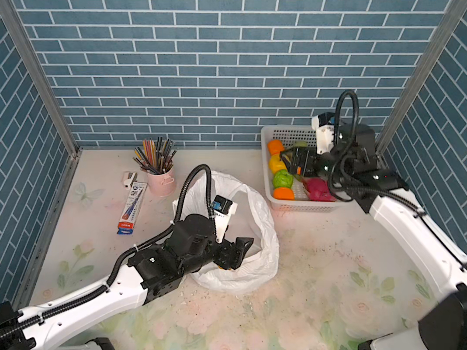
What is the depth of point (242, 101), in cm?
110.3
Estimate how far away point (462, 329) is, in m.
0.418
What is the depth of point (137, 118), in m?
1.169
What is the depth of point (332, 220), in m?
1.031
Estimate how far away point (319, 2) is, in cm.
86.5
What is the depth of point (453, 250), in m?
0.469
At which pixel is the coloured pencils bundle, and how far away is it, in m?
(150, 155), 1.030 m
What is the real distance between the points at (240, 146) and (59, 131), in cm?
68.4
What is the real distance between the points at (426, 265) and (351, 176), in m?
0.192
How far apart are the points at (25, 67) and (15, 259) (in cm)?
57.0
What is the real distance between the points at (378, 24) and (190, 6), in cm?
53.2
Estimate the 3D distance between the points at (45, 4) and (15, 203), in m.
0.555
